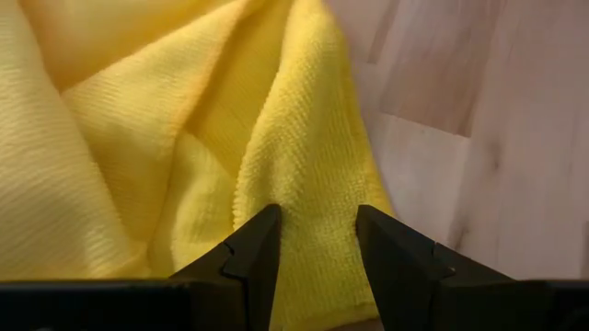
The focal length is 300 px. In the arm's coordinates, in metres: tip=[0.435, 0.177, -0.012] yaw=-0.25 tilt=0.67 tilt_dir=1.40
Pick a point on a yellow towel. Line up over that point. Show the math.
Yellow towel: at (313, 175)
Spot straight below the gripper: (324, 220)
Offset right in the picture ≈ -0.003 m
Offset up in the picture ≈ 0.014 m
Picture right, in the arm's axes = (cos(yaw), sin(yaw)) = (cos(-0.25), sin(-0.25)) = (0.969, -0.247)
Picture up, in the arm's axes = (-sin(yaw), cos(yaw)) = (0.247, 0.969)
Move = offset right × picture right + offset up × picture up = -0.003 × (0.969, -0.247) + 0.014 × (0.247, 0.969) = (0.001, 0.014) m
Goal = tip + move = (0.435, 0.177) + (0.001, 0.014) = (0.436, 0.191) m
Length of the move = √(0.001² + 0.014²) = 0.014 m
Already lined up (within 0.02 m)? 0.014 < 0.02, so yes
